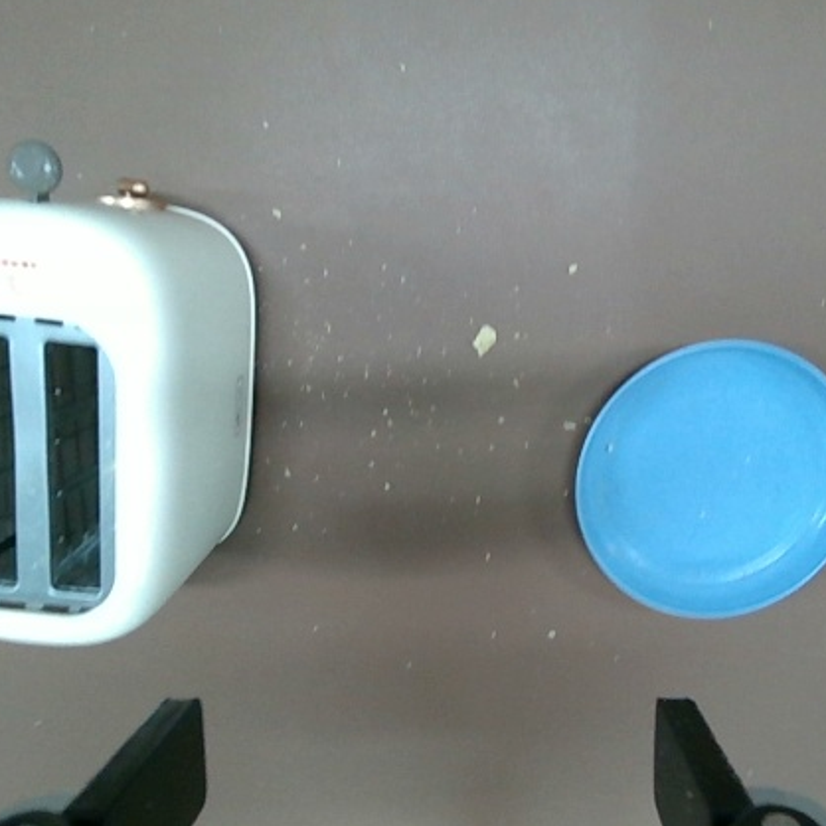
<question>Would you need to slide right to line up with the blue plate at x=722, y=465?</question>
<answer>yes</answer>
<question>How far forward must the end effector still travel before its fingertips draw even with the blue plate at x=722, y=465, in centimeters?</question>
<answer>approx. 38 centimeters</answer>
